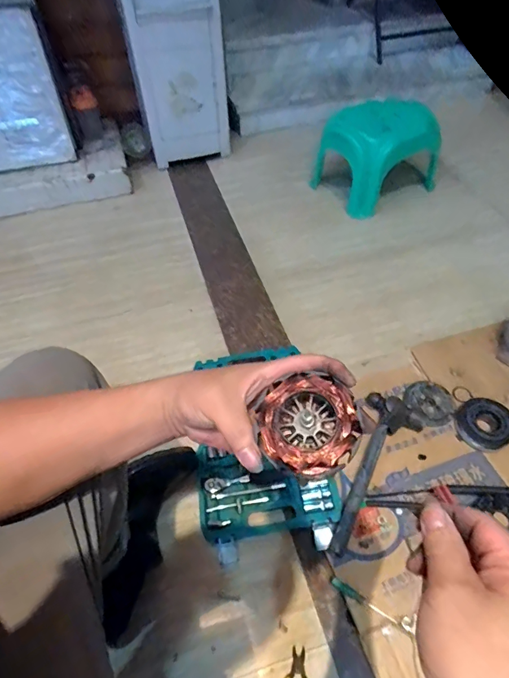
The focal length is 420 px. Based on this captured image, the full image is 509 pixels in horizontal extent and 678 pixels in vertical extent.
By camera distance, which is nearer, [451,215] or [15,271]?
[15,271]

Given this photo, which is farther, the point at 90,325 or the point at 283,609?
the point at 90,325

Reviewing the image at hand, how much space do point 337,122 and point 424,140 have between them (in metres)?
0.282

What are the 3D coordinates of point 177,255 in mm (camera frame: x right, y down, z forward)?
(-234, -255, 1281)

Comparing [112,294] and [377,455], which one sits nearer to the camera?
[377,455]

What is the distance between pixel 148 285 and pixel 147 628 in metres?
0.800

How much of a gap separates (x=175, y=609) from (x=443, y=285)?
1.012m

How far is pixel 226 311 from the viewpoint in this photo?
1186mm

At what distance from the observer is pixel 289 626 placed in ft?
2.189

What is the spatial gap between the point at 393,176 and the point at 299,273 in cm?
51.9

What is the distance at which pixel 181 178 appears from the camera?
1.598 metres

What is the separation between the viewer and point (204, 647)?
65.4cm

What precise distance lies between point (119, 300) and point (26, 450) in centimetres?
83.4

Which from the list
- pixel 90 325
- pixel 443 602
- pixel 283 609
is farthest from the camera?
pixel 90 325

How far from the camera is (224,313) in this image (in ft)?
3.869

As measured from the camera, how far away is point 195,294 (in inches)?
46.10

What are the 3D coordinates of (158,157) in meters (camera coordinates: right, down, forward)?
(-0.374, -0.711, 1.644)

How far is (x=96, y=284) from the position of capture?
3.884ft

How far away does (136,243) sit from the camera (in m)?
1.302

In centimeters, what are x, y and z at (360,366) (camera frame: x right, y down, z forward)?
(24.6, 6.4, 97.9)

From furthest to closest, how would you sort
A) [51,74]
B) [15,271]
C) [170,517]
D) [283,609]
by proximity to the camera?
1. [51,74]
2. [15,271]
3. [170,517]
4. [283,609]

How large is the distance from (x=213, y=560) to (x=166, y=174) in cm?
138.3

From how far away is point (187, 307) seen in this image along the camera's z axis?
1.139 meters
